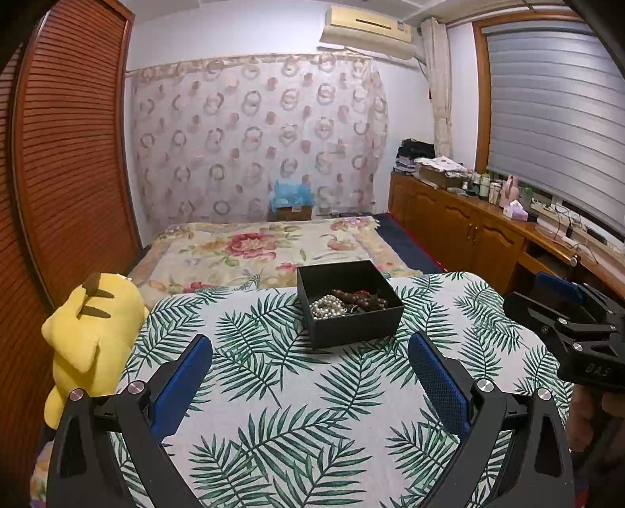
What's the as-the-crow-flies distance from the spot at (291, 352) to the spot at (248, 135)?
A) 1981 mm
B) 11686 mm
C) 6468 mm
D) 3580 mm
A) 1981 mm
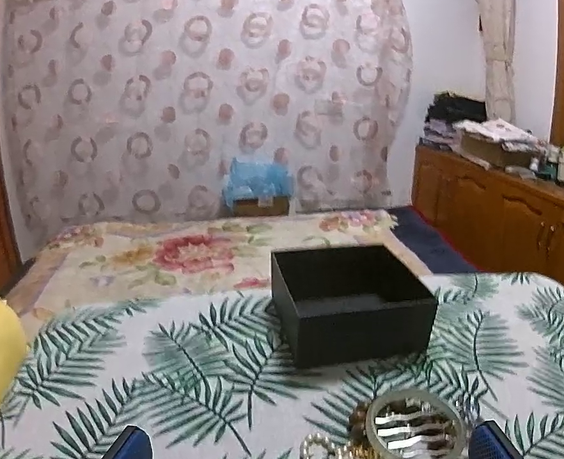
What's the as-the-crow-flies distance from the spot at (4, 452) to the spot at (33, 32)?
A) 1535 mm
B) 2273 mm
B) 2273 mm
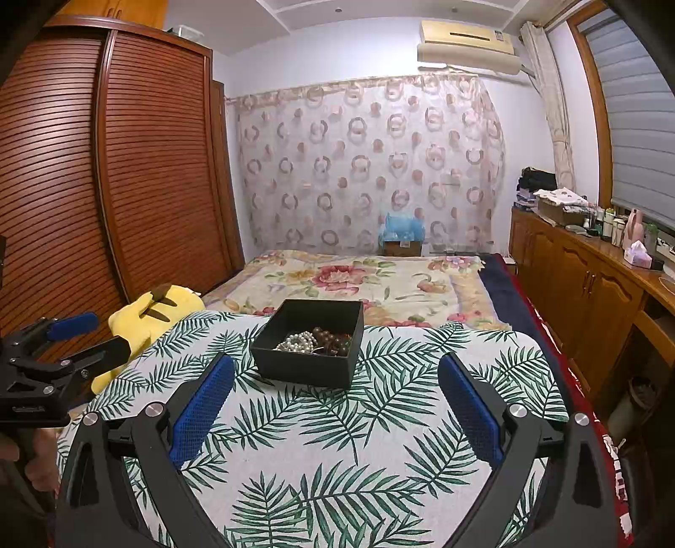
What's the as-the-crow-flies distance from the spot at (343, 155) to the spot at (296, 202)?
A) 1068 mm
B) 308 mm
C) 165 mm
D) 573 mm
D) 573 mm
